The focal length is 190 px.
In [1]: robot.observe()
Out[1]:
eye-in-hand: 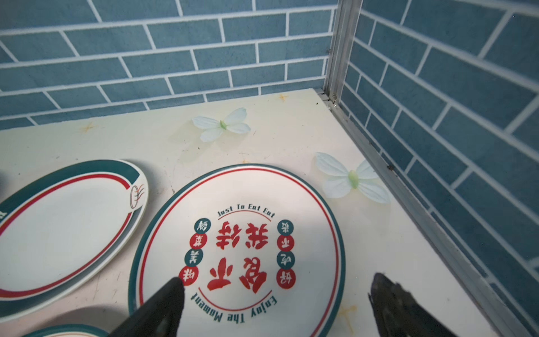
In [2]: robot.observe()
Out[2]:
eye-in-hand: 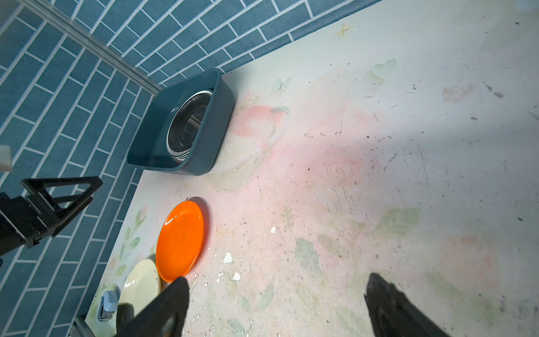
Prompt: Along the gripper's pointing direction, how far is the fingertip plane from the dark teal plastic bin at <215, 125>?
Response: About 36.0 cm.

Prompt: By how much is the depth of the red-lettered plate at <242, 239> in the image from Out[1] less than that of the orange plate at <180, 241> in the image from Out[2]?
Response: 19.2 cm.

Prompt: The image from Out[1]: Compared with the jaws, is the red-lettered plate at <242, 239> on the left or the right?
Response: Left.

